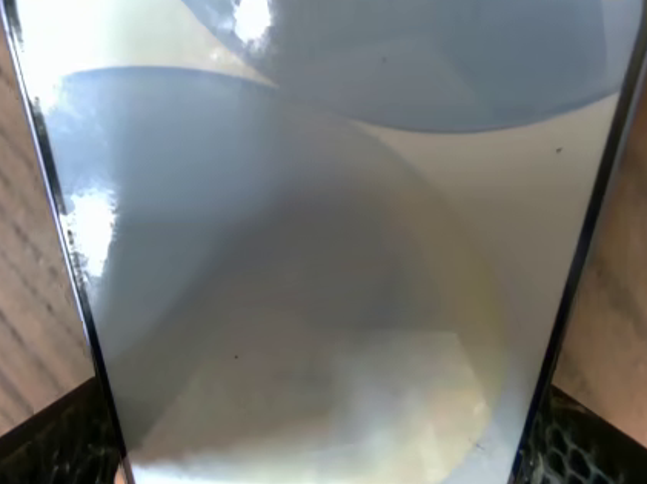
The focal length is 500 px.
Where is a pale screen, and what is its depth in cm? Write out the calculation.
Position in the image: (329, 260)
Endpoints: (62, 228), (593, 228)
Apparent span = 593 - 62 = 531 px
True span ≈ 7.5 cm
Distance = focal length · true span / apparent span = 500 · 7.5 / 531 = 7.1 cm
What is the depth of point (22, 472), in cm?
6.3
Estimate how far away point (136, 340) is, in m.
0.079
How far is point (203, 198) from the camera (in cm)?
6.8
